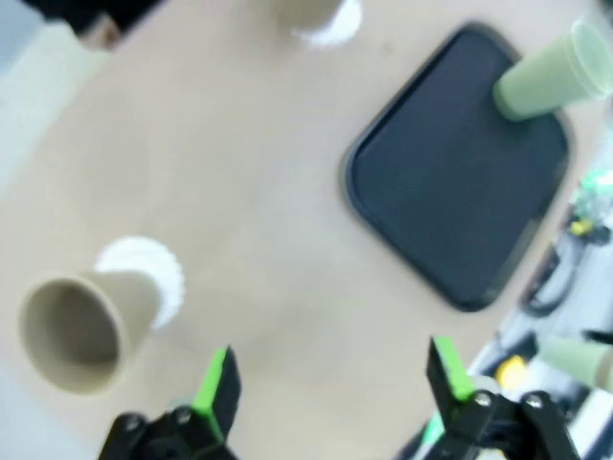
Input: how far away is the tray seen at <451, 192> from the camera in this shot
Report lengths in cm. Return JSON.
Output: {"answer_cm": 39.5}
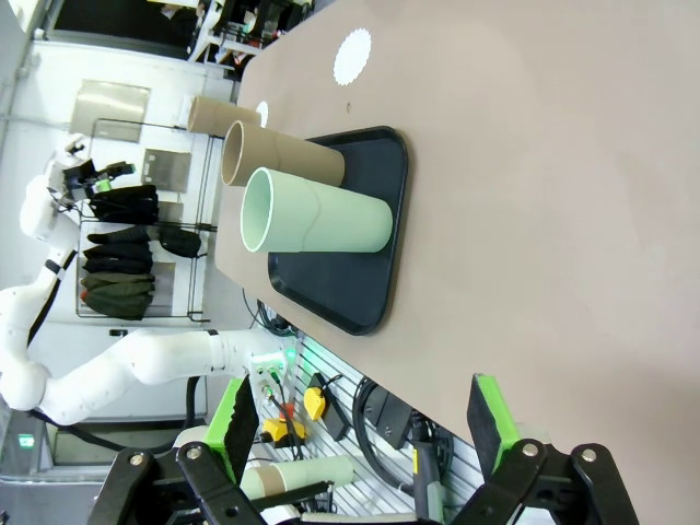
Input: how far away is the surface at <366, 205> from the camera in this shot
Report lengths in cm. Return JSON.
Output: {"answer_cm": 44.1}
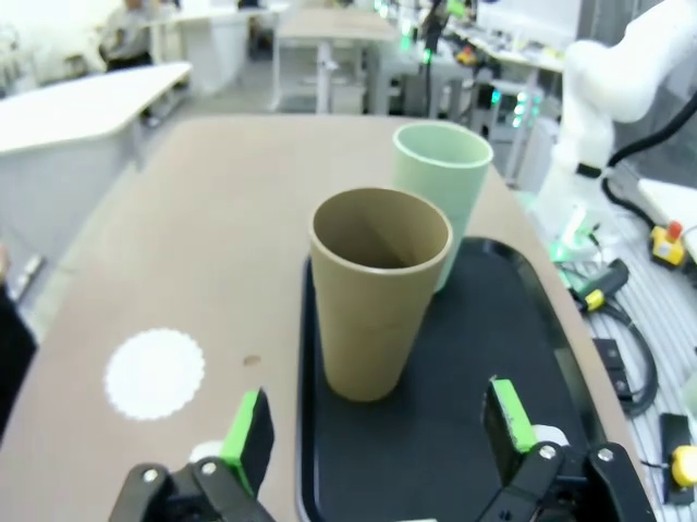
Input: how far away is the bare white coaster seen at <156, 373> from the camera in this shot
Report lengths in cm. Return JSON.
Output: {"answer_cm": 32.5}
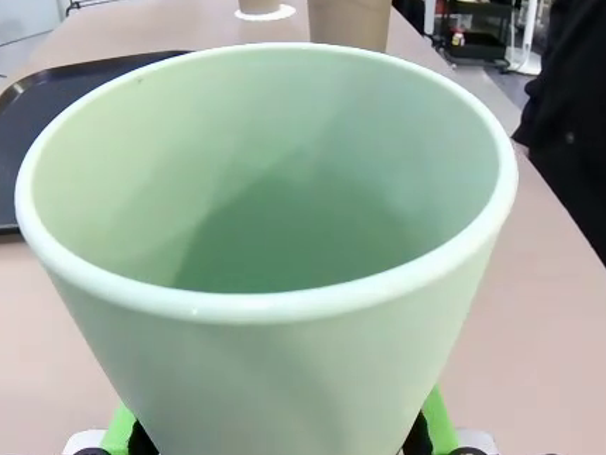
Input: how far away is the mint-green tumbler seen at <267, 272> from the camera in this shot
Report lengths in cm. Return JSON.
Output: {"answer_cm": 13.9}
